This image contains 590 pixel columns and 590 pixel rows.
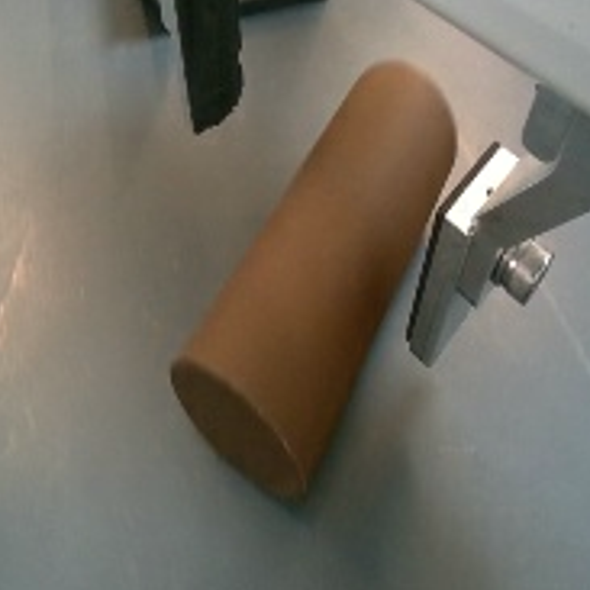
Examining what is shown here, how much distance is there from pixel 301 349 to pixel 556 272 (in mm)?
108

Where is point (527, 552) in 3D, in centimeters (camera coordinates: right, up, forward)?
(6.2, -5.2, 13.4)

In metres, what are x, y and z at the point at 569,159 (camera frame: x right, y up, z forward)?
(0.049, 0.018, 0.091)

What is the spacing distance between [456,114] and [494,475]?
0.390 ft

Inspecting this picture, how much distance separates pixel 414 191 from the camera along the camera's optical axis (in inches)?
5.78

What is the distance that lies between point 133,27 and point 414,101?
5.90 inches

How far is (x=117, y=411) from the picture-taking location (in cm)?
15.0

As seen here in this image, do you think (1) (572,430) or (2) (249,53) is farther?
(2) (249,53)

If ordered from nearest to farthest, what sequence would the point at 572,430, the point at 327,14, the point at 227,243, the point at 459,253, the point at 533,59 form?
the point at 533,59, the point at 459,253, the point at 572,430, the point at 227,243, the point at 327,14

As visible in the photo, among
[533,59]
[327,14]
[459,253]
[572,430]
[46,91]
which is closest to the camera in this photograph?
[533,59]

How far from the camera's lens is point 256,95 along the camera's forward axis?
0.217 m

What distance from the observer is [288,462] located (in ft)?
0.381

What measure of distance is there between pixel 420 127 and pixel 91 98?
5.61 inches

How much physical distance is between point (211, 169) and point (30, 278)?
7.1cm

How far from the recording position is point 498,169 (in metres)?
0.118

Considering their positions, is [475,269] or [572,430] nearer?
[475,269]

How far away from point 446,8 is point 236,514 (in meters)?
0.106

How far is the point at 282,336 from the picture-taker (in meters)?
0.116

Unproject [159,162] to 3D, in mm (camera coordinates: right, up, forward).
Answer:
(-53, 39, 197)

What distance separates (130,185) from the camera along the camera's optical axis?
0.192 metres

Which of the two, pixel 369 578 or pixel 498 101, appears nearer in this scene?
pixel 369 578

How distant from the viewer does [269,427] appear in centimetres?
11.1

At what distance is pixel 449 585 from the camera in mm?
130
